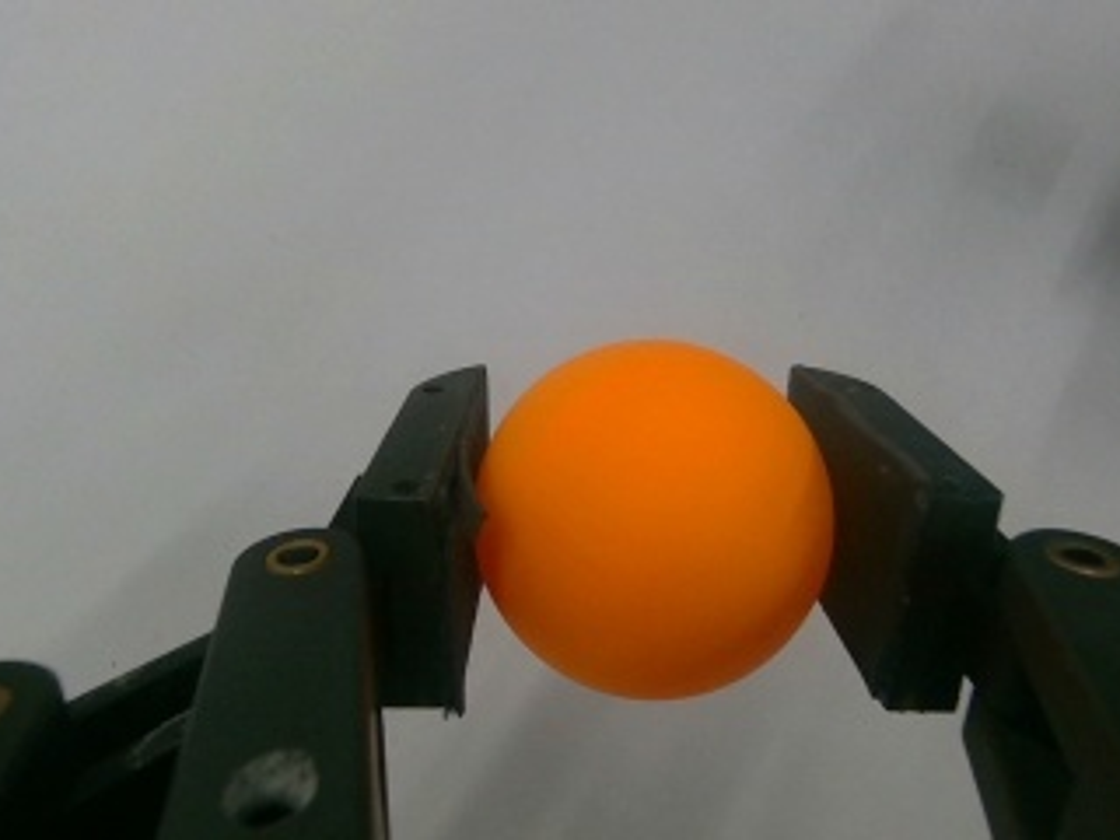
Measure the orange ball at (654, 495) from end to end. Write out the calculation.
Actual span ≈ 4.1 cm
Opposite edges: (654, 341), (654, 698)
Span in the image = 698 - 341 = 357 px
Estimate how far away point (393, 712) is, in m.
0.139
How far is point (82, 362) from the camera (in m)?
0.169
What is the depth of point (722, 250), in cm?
20.6
